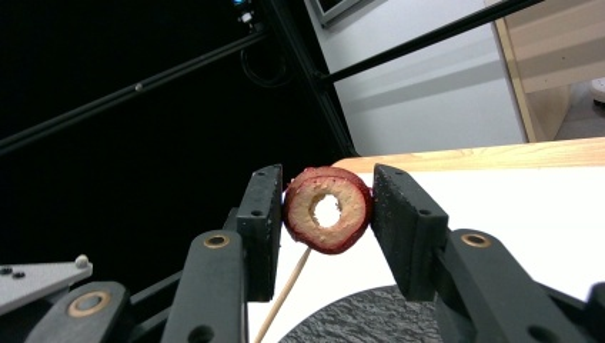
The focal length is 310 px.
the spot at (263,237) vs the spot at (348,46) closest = spot at (263,237)
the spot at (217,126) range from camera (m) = 1.42
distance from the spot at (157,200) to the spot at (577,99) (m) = 2.37
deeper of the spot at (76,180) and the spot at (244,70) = spot at (244,70)
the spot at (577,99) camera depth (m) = 1.84
